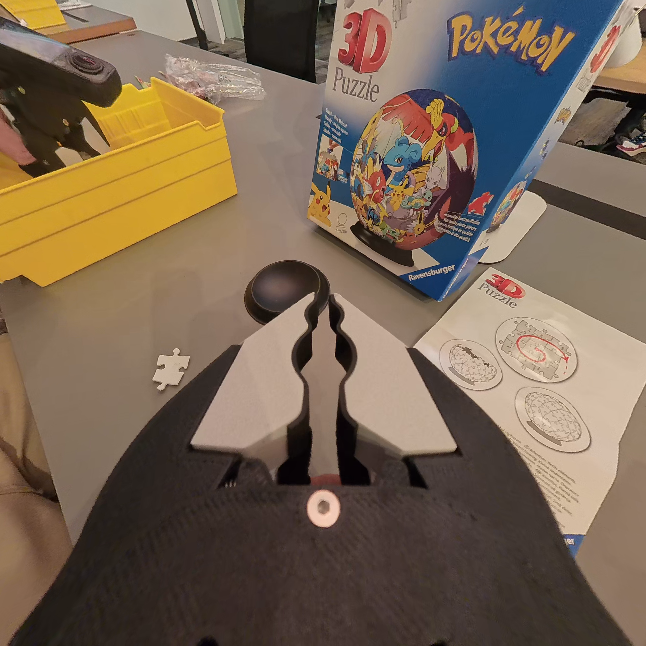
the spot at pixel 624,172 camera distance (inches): 15.2
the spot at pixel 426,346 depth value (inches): 9.6
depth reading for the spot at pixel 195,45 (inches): 149.5
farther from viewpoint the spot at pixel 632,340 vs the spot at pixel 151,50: spot at pixel 151,50
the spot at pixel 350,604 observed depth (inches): 1.6
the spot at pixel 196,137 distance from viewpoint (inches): 12.4
